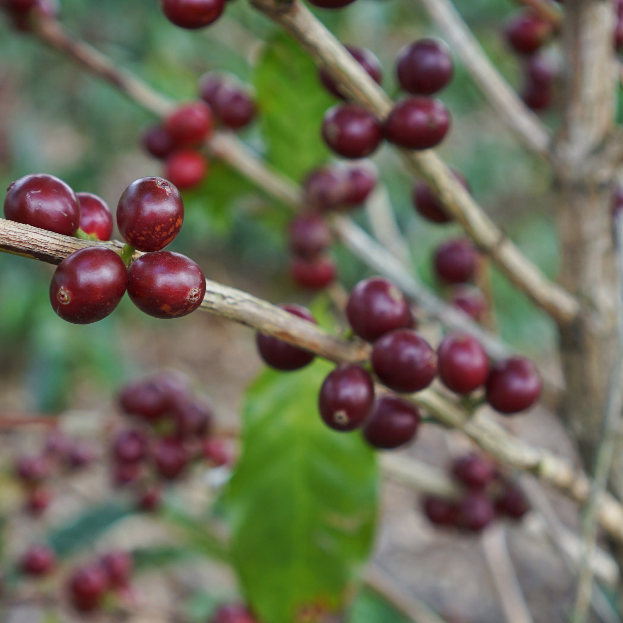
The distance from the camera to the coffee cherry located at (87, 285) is sixteen centimetres.
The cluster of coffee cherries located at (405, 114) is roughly three centimetres across.
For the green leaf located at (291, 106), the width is three centimetres.
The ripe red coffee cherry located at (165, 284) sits seventeen centimetres from the camera.
